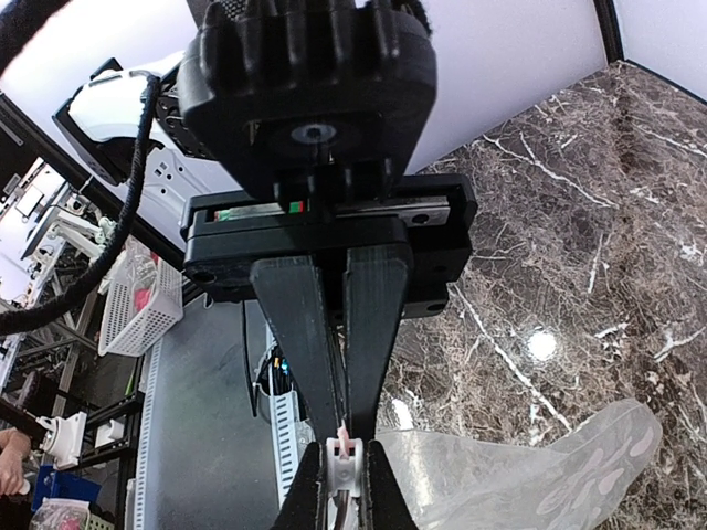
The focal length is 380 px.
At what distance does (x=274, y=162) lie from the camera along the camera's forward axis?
0.212ft

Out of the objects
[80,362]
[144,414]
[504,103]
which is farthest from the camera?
[80,362]

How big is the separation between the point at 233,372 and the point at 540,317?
483 millimetres

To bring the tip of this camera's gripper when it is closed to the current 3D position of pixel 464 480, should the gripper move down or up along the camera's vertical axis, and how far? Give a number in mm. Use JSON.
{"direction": "down", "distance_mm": 160}

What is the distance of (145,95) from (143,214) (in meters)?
0.53

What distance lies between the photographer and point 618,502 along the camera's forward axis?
0.23 metres

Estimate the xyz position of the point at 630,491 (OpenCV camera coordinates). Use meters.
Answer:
(0.259, 0.204, 0.230)

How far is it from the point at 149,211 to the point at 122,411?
456 mm

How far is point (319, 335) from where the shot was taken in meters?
0.10

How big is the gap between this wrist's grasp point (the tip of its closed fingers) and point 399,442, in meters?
0.33

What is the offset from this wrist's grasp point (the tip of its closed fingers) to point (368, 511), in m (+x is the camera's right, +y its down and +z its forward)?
(0.005, -0.002, -0.028)

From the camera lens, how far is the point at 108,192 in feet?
2.05

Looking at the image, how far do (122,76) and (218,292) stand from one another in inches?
10.19

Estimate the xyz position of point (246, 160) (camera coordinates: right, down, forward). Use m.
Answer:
(-0.017, -0.018, 0.062)

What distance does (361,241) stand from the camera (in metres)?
0.11

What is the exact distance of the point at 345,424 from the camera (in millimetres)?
103

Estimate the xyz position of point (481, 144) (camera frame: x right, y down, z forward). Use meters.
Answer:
(0.239, -0.211, 0.604)

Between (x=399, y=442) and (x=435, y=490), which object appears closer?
(x=435, y=490)

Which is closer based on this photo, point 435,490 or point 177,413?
point 435,490

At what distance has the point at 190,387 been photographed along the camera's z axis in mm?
654

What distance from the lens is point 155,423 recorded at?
0.65 metres

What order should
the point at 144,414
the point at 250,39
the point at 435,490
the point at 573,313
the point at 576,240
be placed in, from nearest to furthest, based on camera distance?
the point at 250,39, the point at 435,490, the point at 573,313, the point at 576,240, the point at 144,414

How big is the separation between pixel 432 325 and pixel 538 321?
0.13 meters

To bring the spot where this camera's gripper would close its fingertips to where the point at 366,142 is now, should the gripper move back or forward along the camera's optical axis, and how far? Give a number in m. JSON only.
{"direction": "back", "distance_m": 0.033}

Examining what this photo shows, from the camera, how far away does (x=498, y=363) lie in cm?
38.4

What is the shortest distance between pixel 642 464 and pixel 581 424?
0.08m

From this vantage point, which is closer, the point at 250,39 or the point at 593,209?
the point at 250,39
